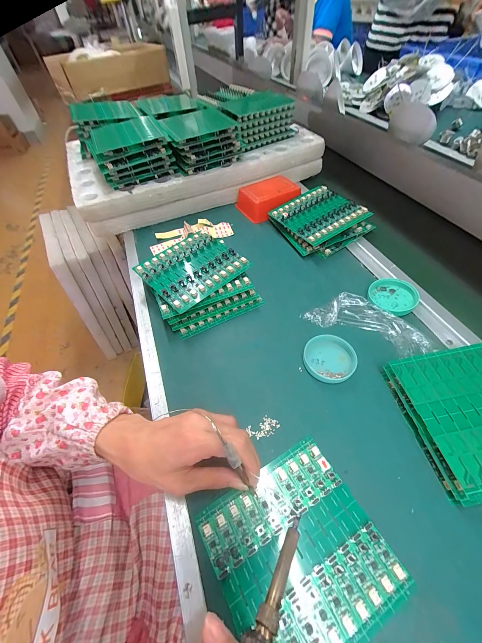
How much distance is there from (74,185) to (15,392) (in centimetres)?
44.1

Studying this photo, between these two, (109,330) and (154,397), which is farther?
(109,330)

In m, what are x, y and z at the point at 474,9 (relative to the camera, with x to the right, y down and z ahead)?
(0.984, -1.317, 1.068)

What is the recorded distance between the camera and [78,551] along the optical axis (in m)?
0.287

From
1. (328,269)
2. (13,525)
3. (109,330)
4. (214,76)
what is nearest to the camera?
(13,525)

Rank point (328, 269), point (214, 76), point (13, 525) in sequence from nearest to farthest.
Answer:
point (13, 525) < point (328, 269) < point (214, 76)

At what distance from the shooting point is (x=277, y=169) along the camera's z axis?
22.82 inches

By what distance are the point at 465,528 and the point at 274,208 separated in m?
0.527

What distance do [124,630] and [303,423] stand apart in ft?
0.997

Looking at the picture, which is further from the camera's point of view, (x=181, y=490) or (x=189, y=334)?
(x=189, y=334)

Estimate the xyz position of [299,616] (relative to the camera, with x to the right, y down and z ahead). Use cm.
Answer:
(4.6, 23.2, 20.0)

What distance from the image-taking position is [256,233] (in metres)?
0.512

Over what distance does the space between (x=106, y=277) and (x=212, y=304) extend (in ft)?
2.374

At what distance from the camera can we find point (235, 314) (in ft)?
1.274

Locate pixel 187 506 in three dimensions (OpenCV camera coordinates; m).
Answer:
(-0.051, 0.179, 0.246)

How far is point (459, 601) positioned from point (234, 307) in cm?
35.6

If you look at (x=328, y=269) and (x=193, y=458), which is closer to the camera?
(x=193, y=458)

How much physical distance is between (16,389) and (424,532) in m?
0.430

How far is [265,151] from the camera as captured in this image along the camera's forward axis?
0.587 m

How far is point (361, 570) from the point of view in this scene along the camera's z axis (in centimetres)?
21.3

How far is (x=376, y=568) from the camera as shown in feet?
0.701

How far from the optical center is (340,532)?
0.229 m

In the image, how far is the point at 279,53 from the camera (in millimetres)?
1476
